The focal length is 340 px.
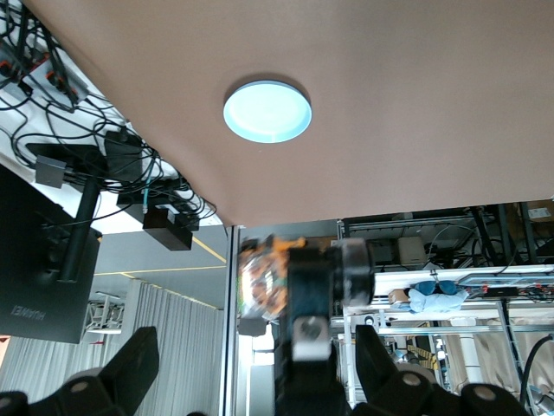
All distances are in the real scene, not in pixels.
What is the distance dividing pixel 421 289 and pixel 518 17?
6.092 ft

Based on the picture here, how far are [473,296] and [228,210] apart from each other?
74.48 inches

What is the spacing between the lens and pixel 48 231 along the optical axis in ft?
2.781

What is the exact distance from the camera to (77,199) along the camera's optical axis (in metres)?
1.075

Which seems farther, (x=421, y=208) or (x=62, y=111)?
(x=421, y=208)

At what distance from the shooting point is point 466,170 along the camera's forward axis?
3.010ft

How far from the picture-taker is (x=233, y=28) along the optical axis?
1.778 ft

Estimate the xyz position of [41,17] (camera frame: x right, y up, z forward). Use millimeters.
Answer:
(-379, 305, 530)

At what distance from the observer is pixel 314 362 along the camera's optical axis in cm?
32.1

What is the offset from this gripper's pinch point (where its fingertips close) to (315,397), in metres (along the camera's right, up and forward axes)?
(0.045, -0.115, 0.145)

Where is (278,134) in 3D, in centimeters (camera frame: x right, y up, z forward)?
(-0.1, 17.4, 78.1)

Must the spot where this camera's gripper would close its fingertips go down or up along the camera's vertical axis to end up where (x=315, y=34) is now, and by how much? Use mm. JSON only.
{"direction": "up", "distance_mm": 349}

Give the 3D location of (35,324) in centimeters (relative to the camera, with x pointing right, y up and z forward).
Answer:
(-57.9, -27.5, 79.1)

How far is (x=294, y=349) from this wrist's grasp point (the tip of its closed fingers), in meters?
0.173

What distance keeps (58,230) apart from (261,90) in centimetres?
64.9

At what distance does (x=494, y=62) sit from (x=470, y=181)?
0.457m

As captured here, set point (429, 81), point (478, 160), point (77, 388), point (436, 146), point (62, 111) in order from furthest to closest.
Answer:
point (478, 160) > point (436, 146) > point (62, 111) > point (429, 81) > point (77, 388)

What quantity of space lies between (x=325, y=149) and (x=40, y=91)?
614 millimetres

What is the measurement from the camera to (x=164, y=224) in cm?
107.0

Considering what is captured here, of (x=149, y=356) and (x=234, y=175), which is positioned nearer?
(x=149, y=356)

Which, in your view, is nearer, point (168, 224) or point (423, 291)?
point (168, 224)

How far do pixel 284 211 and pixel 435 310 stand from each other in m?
1.532

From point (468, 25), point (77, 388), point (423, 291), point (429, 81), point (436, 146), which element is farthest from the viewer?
point (423, 291)

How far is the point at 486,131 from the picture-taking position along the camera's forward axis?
76.7 cm

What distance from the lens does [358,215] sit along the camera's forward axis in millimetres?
1193

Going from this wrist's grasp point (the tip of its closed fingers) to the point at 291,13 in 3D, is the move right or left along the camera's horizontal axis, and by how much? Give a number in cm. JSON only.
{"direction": "right", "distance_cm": 3.0}

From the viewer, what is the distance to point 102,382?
11.0cm
